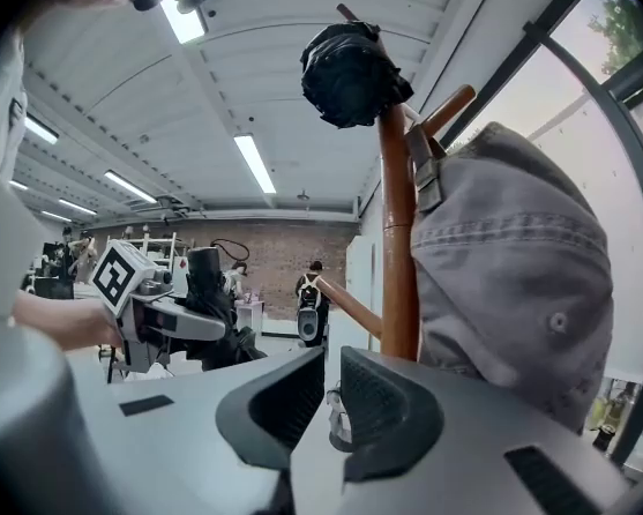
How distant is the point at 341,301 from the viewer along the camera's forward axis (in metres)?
0.17

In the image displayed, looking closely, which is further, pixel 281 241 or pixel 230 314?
pixel 281 241

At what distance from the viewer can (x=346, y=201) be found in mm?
3449

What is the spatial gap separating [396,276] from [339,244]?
3.48 metres

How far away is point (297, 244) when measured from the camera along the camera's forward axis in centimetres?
360.3

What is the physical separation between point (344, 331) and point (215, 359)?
2399 mm

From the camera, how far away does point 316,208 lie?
359.4 cm

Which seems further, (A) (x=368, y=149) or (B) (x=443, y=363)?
(A) (x=368, y=149)

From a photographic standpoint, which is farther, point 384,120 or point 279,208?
point 279,208

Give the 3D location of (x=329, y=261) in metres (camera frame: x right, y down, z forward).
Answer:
(0.163, 0.081, 3.538)

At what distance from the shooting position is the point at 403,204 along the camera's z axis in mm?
128

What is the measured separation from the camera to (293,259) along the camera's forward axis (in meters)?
3.57

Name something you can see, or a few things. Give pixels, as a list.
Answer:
- grey cap (507,275)

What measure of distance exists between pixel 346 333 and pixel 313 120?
2.72m

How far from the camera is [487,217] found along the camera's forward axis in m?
0.06

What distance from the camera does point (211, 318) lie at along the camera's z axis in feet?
0.64

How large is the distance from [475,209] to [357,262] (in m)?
2.46

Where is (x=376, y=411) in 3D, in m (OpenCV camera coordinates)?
(0.026, 0.076, 0.066)
